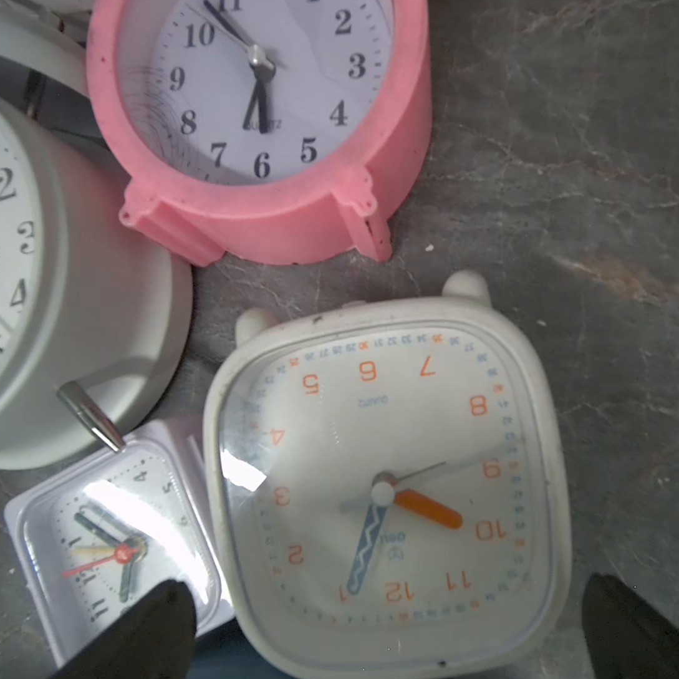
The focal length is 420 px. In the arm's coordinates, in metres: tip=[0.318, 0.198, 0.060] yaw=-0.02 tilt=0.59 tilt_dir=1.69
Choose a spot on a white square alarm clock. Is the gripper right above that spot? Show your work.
White square alarm clock: at (383, 487)
Going straight down, the gripper lands at: (396, 570)
Gap right in the image: about -0.002 m
Gap up in the image: about 0.021 m
Image right, in the arm's axes = (cos(yaw), sin(yaw)) = (cos(-0.02), sin(-0.02)) = (1.000, -0.020)
Image up, in the arm's axes = (-sin(yaw), cos(yaw)) = (0.020, 1.000)
Move = gap right * image right + gap up * image up = -0.002 * (1.000, -0.020) + 0.021 * (0.020, 1.000) = (-0.002, 0.021) m
Goal = tip + move = (0.318, 0.198) + (-0.002, 0.021) = (0.316, 0.219) m
Distance to move = sqrt((-0.002)^2 + 0.021^2) = 0.021 m
Lined up (within 0.02 m)? 0.021 >= 0.02, so no
